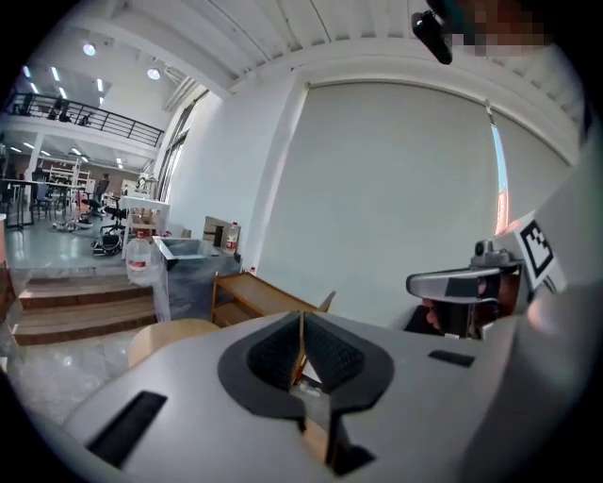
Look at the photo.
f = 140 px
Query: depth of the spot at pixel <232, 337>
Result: 6.2 centimetres
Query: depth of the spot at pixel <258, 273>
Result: 121.4 centimetres
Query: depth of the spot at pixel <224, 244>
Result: 107.5 centimetres
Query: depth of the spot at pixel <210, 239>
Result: 115.7 centimetres
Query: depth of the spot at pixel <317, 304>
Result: 99.8 centimetres
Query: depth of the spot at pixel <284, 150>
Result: 110.3 centimetres
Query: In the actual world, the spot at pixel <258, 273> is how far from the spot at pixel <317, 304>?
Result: 57.6 centimetres
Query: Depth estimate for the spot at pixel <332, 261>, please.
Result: 96.2 centimetres
